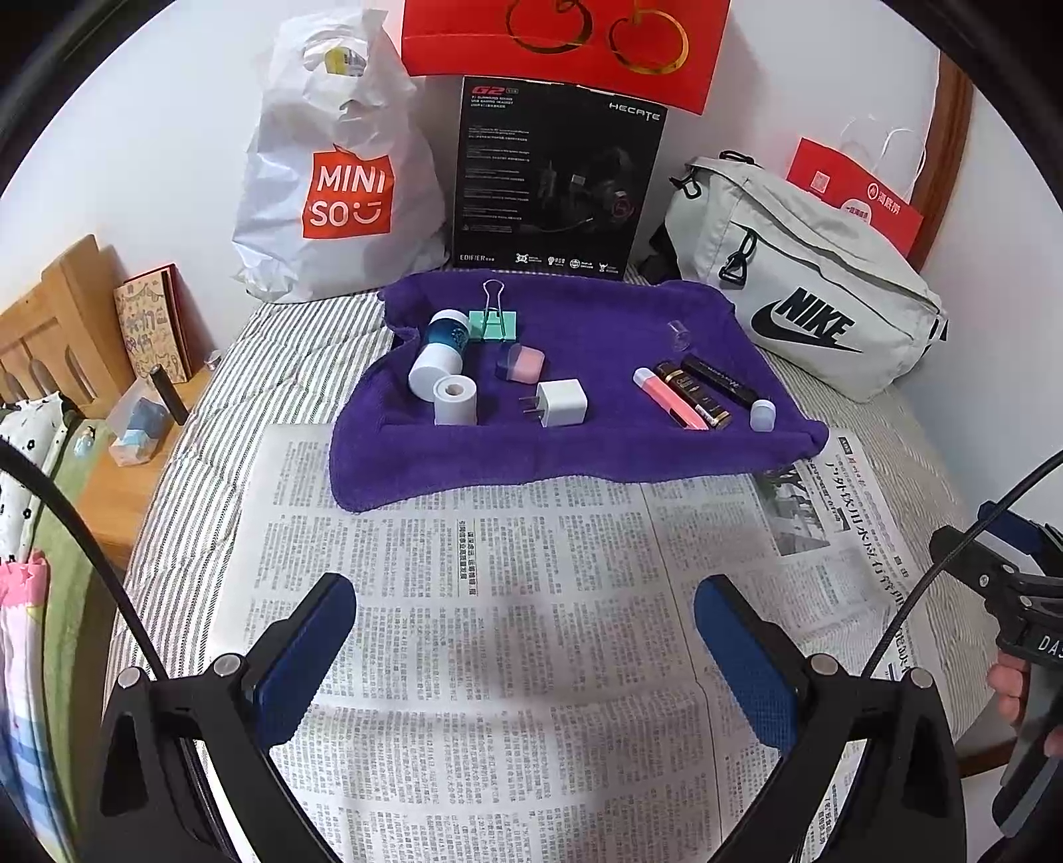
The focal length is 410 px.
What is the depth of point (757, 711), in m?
0.066
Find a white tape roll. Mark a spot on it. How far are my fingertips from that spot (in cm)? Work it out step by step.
Where the fingertips would meet: pixel (524, 567), depth ≈ 13.1 cm
White tape roll: pixel (456, 399), depth ≈ 25.6 cm
Forward = object depth - fingertip depth = 25.6 - 13.1 = 12.5 cm
Right of the fingertips ≈ -4.4 cm
Down from the fingertips ≈ -7.4 cm
Distance = √(forward² + right² + down²) = √(12.5² + (-4.4)² + (-7.4)²) = 15.2 cm
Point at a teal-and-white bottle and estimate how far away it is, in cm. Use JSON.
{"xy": [438, 349], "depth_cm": 28.0}
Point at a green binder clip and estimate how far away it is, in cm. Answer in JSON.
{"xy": [493, 322], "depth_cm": 34.1}
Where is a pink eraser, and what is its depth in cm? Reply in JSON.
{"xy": [522, 364], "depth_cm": 30.6}
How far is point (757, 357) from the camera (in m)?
0.339
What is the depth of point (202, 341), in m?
0.544
